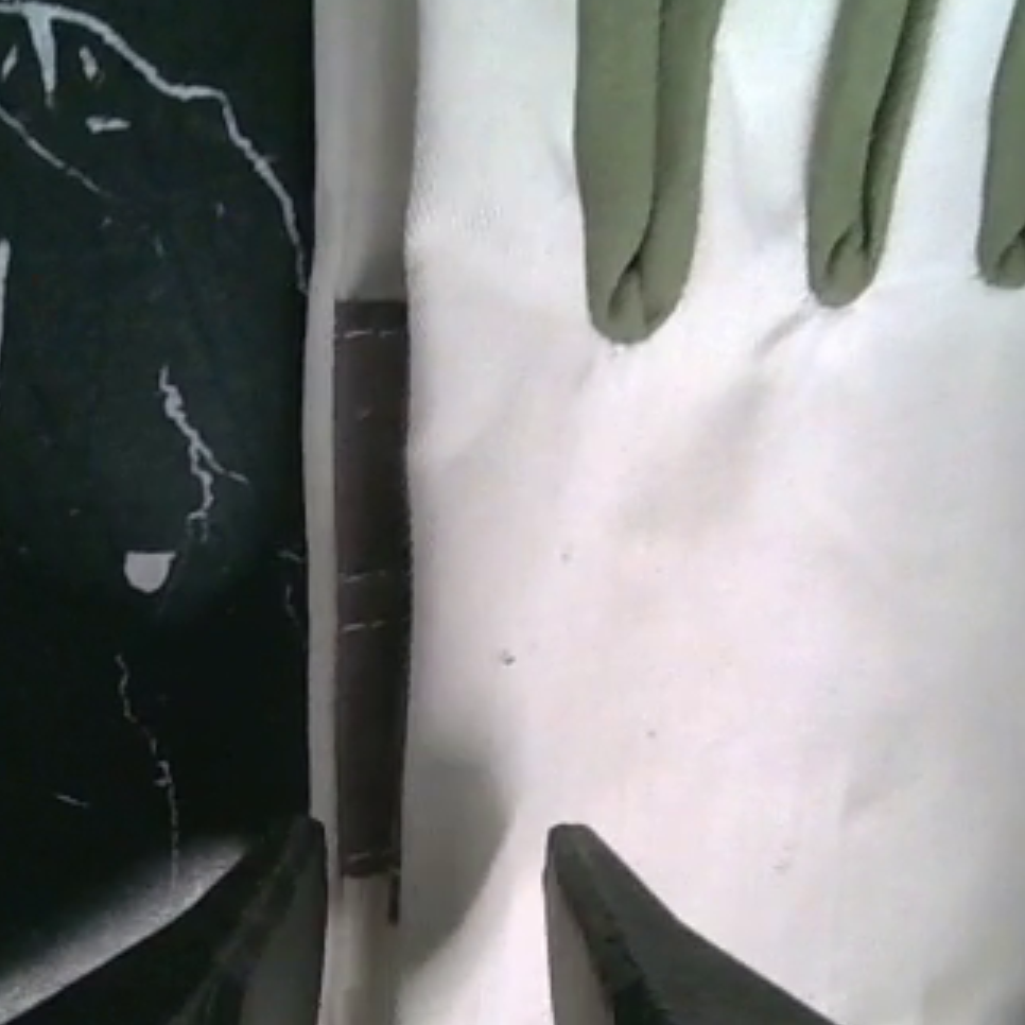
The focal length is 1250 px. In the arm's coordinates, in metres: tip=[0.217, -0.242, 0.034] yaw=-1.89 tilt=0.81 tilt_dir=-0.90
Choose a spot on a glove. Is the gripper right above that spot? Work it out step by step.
Glove: at (806, 218)
Where the gripper would land: (416, 837)
Offset right in the picture ≈ 0.056 m
Offset up in the picture ≈ 0.075 m
Picture right, in the arm's axes = (cos(yaw), sin(yaw)) = (cos(-1.89), sin(-1.89)) = (-0.314, -0.949)
Picture up, in the arm's axes = (-sin(yaw), cos(yaw)) = (0.949, -0.314)
Move = offset right × picture right + offset up × picture up = 0.056 × (-0.314, -0.949) + 0.075 × (0.949, -0.314) = (0.054, -0.077) m
Goal = tip + move = (0.217, -0.242) + (0.054, -0.077) = (0.271, -0.319) m
Length of the move = √(0.054² + (-0.077)²) = 0.094 m
Lined up (within 0.02 m)? 0.094 ≥ 0.02, so no
